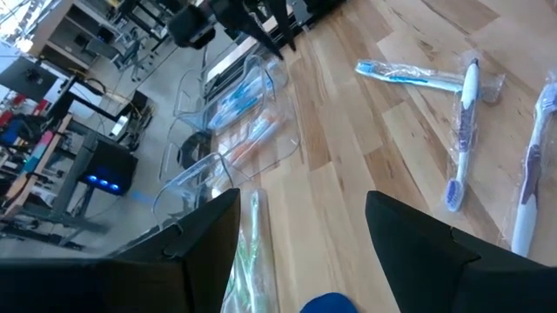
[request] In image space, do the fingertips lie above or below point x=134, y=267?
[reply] above
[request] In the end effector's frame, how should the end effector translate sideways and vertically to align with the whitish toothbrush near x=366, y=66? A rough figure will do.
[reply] right: 0.13m, up: 0.04m
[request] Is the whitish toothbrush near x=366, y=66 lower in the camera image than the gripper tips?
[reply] no
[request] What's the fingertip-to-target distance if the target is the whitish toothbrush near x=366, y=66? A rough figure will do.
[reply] approx 0.41m
